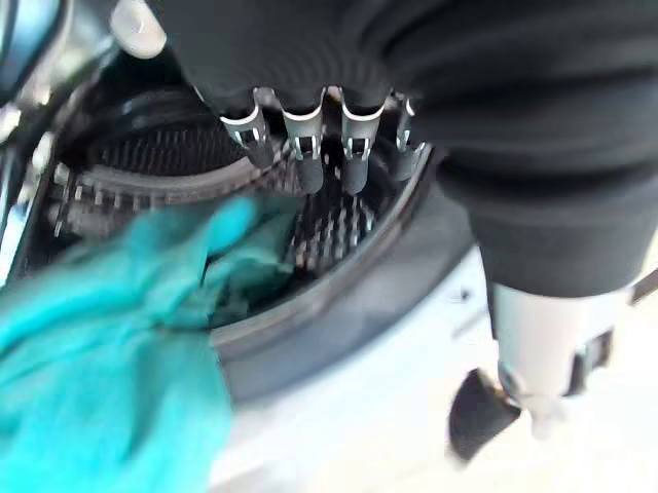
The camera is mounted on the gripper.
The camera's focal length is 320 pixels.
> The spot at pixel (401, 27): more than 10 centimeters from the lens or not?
No
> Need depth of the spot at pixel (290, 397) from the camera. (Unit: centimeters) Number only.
17.6
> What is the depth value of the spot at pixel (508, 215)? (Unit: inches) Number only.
2.3
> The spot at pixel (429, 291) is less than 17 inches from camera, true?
Yes
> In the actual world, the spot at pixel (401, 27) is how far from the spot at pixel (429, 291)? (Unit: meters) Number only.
0.156
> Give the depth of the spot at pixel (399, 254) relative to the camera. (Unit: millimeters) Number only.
197
